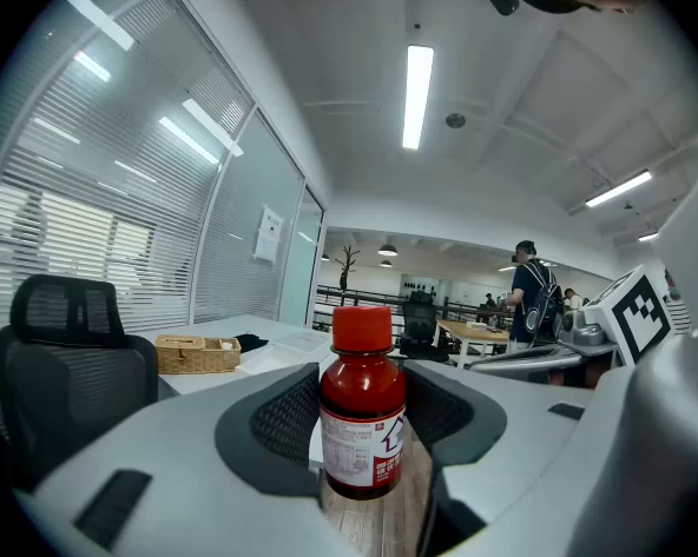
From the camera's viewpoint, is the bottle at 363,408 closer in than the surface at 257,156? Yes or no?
Yes
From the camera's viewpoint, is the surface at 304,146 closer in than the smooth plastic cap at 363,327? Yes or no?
No
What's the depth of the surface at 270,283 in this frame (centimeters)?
About 170.1 centimeters.
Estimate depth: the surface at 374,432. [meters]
About 0.068 meters from the camera.
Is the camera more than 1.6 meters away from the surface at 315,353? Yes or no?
No
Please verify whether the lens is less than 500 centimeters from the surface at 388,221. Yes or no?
Yes
